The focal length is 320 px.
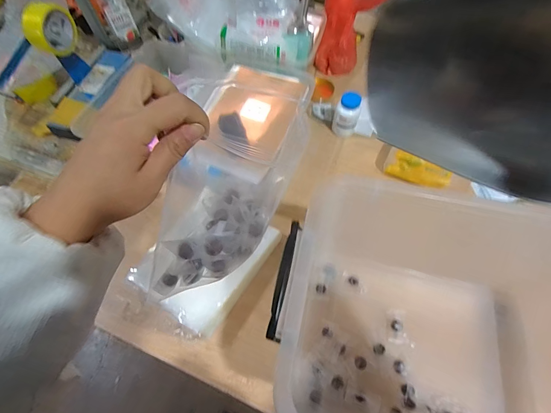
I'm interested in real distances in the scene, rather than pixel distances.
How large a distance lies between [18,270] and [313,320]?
480 mm

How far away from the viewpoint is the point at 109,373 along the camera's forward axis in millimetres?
1173

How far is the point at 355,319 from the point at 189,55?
0.77m

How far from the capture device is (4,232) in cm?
17.4

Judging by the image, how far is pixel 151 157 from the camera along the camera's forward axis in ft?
0.72

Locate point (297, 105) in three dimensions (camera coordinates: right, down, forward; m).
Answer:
(0.048, -0.233, 0.722)

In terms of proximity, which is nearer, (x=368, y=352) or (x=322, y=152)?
(x=368, y=352)

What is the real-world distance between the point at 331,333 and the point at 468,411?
0.23 meters

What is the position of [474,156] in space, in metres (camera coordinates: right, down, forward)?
(0.125, -0.032, 0.205)

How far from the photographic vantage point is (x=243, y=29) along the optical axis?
779 mm

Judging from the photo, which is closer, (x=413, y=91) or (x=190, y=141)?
(x=413, y=91)

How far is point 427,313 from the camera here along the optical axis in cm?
59.2

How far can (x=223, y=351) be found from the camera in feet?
1.92

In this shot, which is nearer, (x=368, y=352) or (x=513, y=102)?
(x=513, y=102)

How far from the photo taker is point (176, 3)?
78.9 centimetres

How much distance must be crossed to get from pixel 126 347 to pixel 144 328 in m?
0.76

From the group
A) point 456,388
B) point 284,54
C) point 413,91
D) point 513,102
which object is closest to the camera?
point 513,102

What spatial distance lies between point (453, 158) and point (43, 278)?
0.27m

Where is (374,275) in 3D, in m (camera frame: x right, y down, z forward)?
(0.185, 0.130, 0.609)

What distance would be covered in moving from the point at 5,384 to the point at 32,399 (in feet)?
0.09

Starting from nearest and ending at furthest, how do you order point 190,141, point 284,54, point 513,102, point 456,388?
point 513,102 < point 190,141 < point 456,388 < point 284,54

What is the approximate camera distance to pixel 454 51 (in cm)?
18.0

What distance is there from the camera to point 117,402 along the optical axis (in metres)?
1.14
